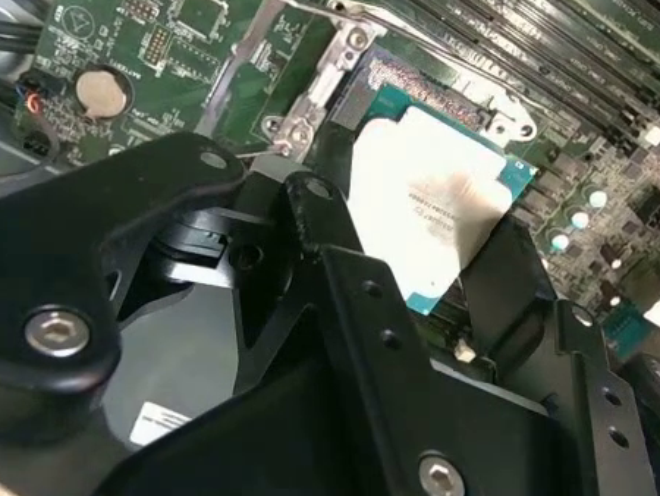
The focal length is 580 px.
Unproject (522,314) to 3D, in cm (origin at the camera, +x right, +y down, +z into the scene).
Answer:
(4.2, 1.5, 12.5)

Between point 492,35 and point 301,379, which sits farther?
point 492,35

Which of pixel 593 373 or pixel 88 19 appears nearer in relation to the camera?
pixel 593 373

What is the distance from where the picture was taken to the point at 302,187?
112 mm

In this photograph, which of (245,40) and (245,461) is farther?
(245,40)

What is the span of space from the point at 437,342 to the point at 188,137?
0.22m

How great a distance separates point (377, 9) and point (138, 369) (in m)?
0.16

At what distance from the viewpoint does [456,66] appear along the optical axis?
0.23 metres

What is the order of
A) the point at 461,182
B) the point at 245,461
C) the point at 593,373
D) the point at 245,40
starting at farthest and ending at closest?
the point at 245,40, the point at 461,182, the point at 593,373, the point at 245,461

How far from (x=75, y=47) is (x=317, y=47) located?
0.323 feet

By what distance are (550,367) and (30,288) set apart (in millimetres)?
84

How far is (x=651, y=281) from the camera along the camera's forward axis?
0.858 feet

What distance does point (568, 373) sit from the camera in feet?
0.32

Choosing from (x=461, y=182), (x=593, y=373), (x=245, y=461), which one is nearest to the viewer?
(x=245, y=461)

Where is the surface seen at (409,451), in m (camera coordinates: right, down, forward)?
(0.009, 0.022, 0.063)

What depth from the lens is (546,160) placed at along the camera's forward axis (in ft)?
0.83

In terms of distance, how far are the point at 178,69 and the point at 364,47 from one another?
0.256 ft

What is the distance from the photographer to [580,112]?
0.781ft

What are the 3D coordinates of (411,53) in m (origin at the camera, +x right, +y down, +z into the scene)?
(0.033, -0.079, 0.231)

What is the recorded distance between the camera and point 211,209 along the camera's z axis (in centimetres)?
10.3

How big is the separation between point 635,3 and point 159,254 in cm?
20.8

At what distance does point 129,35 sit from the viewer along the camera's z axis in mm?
237

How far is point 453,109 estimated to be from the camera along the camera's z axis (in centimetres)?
24.0
